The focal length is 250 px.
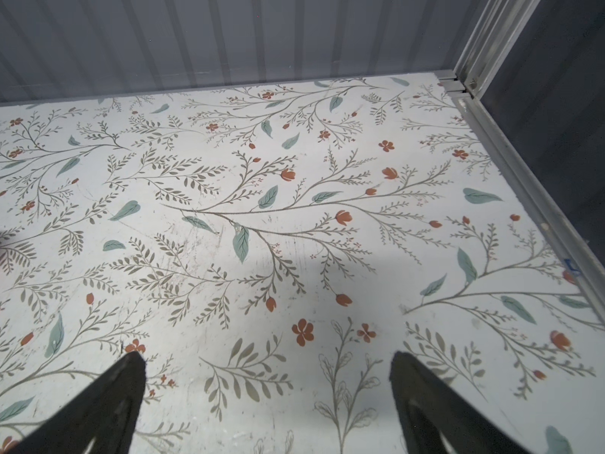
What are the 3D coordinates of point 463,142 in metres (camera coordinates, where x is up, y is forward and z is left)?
(0.090, 0.312, -0.178)

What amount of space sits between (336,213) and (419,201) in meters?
0.08

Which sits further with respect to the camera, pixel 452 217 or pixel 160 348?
pixel 452 217

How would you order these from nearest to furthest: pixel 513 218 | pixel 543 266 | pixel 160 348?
pixel 160 348 → pixel 543 266 → pixel 513 218

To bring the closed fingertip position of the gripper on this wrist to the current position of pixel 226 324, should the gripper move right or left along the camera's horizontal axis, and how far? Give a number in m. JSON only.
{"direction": "left", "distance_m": 0.049}

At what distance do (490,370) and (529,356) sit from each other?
0.097 ft

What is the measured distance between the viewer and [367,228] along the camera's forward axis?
0.25 metres

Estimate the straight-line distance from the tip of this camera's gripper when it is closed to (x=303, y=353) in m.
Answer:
0.10

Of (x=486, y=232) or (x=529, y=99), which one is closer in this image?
(x=486, y=232)

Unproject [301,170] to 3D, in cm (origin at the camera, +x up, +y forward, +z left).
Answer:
(5.9, 28.4, 0.3)

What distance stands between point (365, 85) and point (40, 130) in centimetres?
46.1

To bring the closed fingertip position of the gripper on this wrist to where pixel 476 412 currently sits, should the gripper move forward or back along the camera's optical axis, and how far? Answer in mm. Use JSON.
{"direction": "back", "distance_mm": 24}

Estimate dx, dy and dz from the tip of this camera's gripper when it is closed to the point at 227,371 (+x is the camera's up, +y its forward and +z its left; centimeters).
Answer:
(-4.7, 8.3, 4.3)

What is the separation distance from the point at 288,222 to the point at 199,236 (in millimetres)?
86

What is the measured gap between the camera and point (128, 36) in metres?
0.31

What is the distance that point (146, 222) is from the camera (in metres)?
0.24

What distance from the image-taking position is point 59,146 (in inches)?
11.58

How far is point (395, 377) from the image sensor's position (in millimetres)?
100

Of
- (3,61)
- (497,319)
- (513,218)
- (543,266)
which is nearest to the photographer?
(497,319)

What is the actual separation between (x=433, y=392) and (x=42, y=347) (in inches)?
10.36

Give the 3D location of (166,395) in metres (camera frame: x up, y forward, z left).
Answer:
(-0.109, 0.168, 0.095)

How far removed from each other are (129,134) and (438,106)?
0.40 m

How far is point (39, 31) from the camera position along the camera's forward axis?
0.945 ft

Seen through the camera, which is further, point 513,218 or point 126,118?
point 126,118

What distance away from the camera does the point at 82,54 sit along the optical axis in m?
0.31

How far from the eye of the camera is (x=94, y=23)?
29.2 centimetres

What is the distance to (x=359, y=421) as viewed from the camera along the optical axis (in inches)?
6.68
